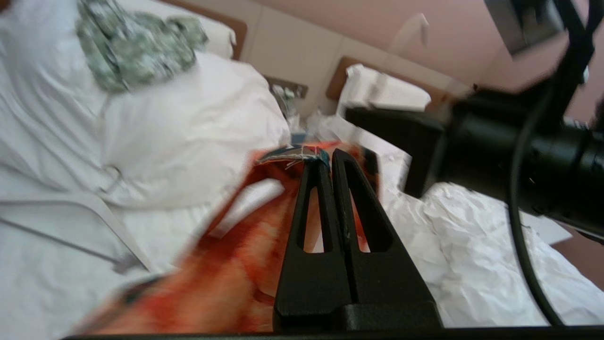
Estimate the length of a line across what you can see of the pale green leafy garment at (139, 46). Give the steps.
Real size: about 38.6 cm
Endpoints: (81, 46), (204, 46)
Apparent size = 204 - 81 = 123 px
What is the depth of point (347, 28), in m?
1.947
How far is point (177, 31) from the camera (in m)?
1.024
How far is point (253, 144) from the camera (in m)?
1.134
